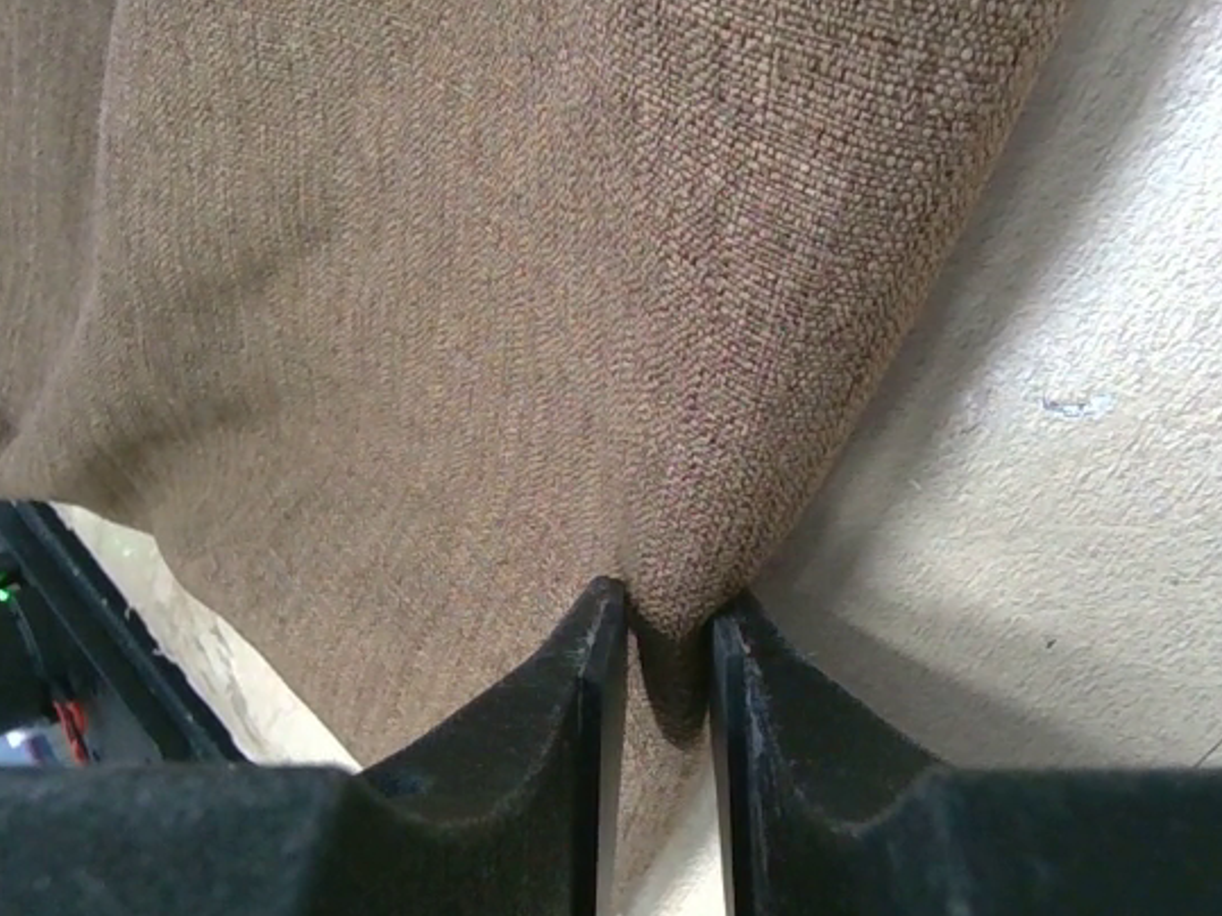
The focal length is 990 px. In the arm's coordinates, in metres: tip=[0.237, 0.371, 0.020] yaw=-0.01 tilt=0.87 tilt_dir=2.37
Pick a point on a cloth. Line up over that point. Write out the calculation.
Cloth: pixel (450, 225)
Going straight down, the gripper lands at: (699, 582)
Offset right in the image ~ -0.044 m
Offset up in the image ~ 0.053 m
Image right, in the arm's axes = (cos(yaw), sin(yaw)) = (cos(-0.01), sin(-0.01)) = (1.000, -0.010)
Image up, in the arm's axes = (-sin(yaw), cos(yaw)) = (0.010, 1.000)
Move = offset right * image right + offset up * image up = -0.044 * (1.000, -0.010) + 0.053 * (0.010, 1.000) = (-0.043, 0.053) m
Goal = tip + move = (0.237, 0.371) + (-0.043, 0.053) = (0.194, 0.424) m
Distance to move = sqrt((-0.043)**2 + 0.053**2) = 0.068 m
Lined up to begin with (within 0.02 m)? 0.068 >= 0.02, so no
